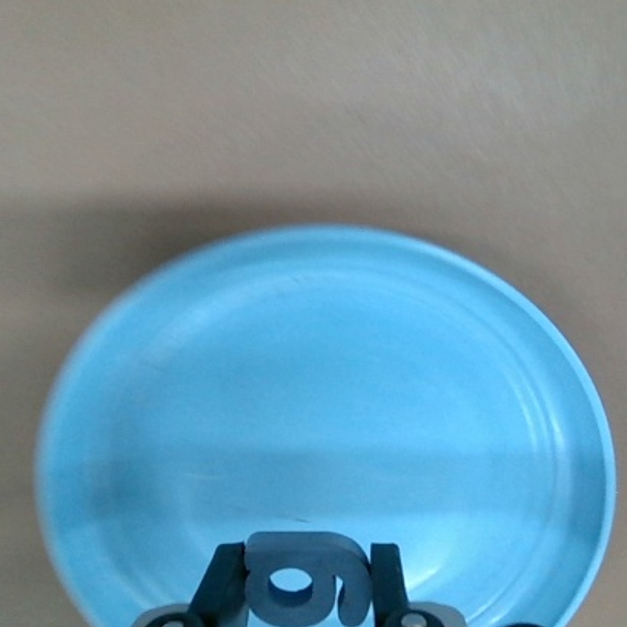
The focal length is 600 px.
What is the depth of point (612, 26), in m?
0.18
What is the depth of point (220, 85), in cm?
18.6
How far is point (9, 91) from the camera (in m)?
0.19
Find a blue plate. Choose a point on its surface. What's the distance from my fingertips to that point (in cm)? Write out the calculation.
Where the fingertips would meet: at (306, 578), depth: about 16.4 cm
Blue plate: at (348, 381), depth: about 21.3 cm
Forward = object depth - fingertip depth = 21.3 - 16.4 = 4.9 cm
Right of the fingertips: about 1.2 cm
Down from the fingertips: about -5.3 cm
Straight-line distance = sqrt(forward^2 + right^2 + down^2) = sqrt(4.9^2 + 1.2^2 + (-5.3)^2) = 7.3 cm
